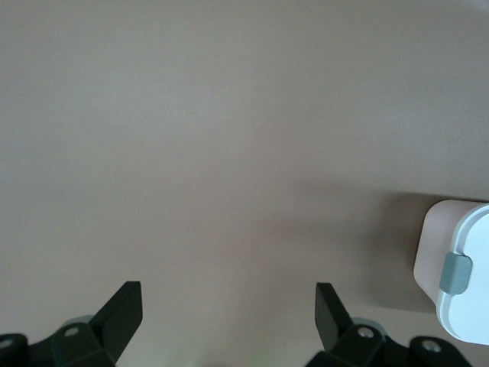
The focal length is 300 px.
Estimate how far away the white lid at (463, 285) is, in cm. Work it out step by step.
Physical span ≈ 20.6 cm
Edge pixels: (463, 217), (463, 340)
Span in the image = 340 − 217 = 123 px
Depth = focal length × physical span ÷ span in the image = 300 × 20.6 ÷ 123 = 50.2 cm
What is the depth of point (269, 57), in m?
0.56
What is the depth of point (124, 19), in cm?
56.2
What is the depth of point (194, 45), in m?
0.57
